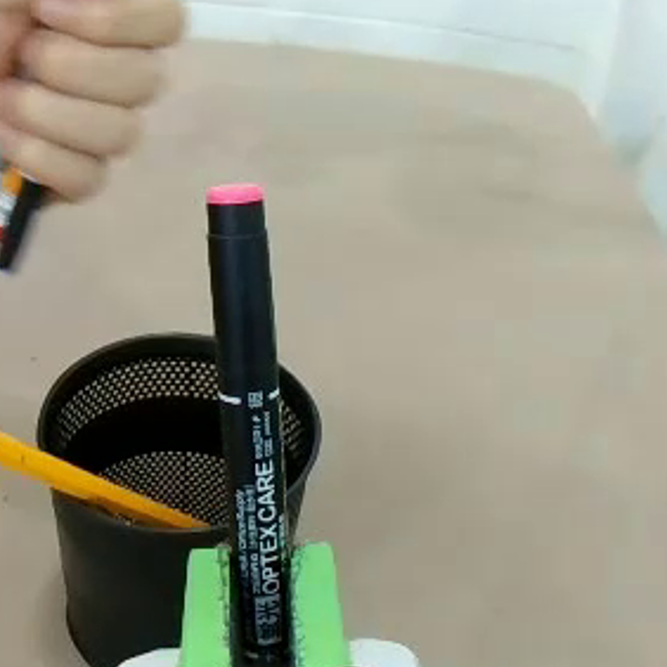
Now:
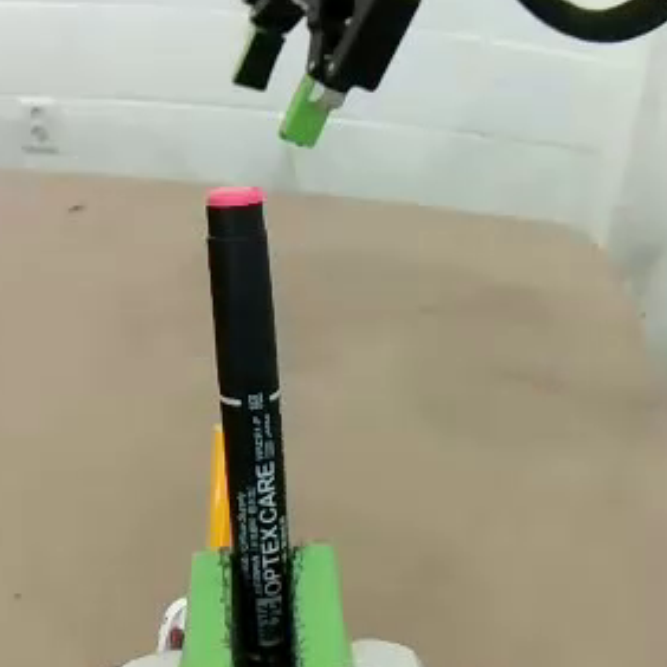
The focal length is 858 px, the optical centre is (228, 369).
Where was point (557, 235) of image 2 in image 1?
[539, 87]
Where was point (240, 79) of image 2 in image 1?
out of view
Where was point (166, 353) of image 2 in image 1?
[171, 165]
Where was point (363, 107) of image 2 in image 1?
[353, 2]
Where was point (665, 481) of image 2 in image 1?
[646, 282]
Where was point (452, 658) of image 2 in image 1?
[449, 407]
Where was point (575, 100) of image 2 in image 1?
out of view
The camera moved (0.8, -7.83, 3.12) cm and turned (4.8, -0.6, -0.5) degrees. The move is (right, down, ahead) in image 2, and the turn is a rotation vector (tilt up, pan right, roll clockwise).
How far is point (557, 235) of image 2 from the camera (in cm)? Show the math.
In image 1: (539, 87)
Lens distortion: too large to triangulate
Depth ≈ 71.1 cm
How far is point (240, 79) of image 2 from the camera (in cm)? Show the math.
In image 1: out of view, so can't triangulate
Depth ≈ 50.6 cm
